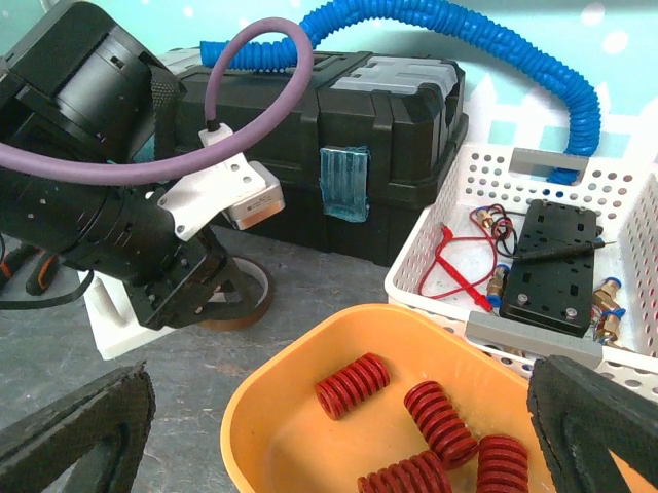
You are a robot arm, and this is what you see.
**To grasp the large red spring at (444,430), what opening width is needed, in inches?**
about 1 in

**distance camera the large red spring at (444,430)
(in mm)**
about 260 mm

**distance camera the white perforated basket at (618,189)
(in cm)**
about 43 cm

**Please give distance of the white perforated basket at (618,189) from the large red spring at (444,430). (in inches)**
about 14 in

